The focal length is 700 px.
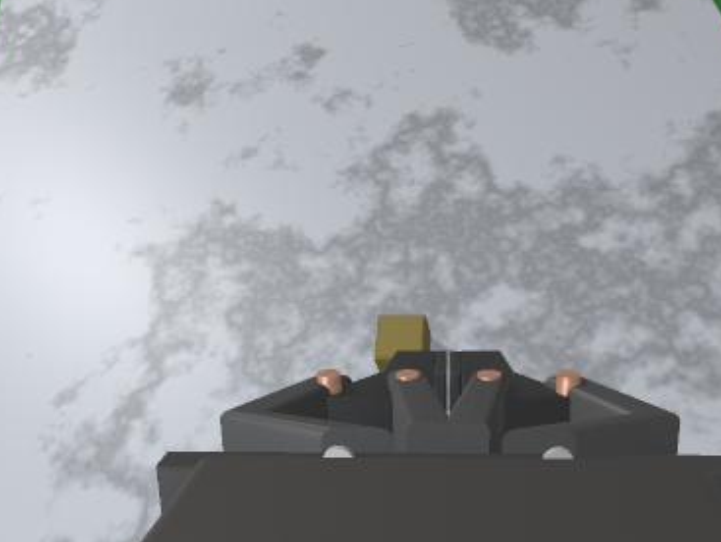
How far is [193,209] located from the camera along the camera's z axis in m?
0.520

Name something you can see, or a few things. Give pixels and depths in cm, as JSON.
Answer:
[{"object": "block", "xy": [399, 336], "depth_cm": 39.6}]

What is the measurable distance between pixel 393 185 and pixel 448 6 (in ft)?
0.617

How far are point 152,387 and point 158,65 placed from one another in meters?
0.299

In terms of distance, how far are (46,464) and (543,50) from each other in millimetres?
445

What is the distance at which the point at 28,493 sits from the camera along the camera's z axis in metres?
0.423

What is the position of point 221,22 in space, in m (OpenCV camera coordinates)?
(-0.117, -0.212, 0.632)

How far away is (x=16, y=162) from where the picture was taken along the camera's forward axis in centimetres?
58.4

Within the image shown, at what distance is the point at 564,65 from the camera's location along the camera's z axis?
0.525m

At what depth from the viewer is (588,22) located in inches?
21.44

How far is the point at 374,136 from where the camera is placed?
524mm

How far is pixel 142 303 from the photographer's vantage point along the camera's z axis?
19.01 inches

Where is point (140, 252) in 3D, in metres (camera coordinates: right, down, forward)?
(-0.151, -0.012, 0.508)

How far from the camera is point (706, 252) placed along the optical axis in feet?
1.363
